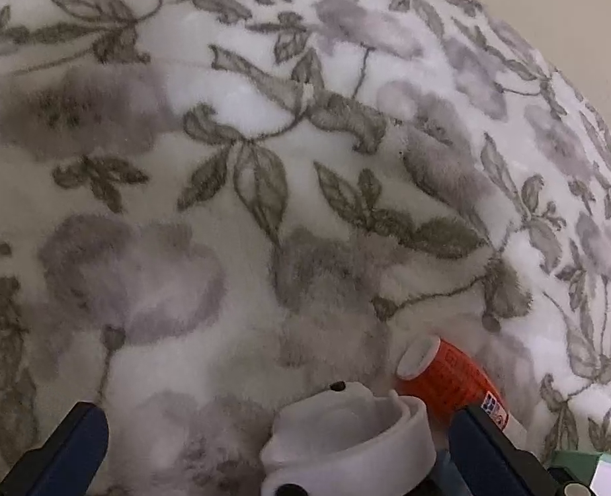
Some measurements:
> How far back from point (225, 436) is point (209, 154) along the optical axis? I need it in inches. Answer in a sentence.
The distance from the camera to point (209, 154) minus the distance to point (225, 436) comes out to 1.1 in.
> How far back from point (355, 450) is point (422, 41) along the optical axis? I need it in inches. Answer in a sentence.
The distance from the camera to point (422, 41) minus the distance to point (355, 450) comes out to 5.0 in.
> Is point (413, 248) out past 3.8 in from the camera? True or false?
True
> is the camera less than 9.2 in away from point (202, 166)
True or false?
True
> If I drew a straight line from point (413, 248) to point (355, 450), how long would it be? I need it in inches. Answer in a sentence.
Point (355, 450) lies at a distance from point (413, 248) of about 3.8 in.
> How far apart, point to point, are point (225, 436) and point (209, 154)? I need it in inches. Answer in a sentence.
The actual distance between point (225, 436) and point (209, 154) is close to 4.1 in.
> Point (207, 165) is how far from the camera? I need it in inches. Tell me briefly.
The picture puts point (207, 165) at a depth of 5.9 in.
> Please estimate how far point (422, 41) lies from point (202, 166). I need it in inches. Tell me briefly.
distance from point (422, 41) to point (202, 166) is roughly 6.5 in
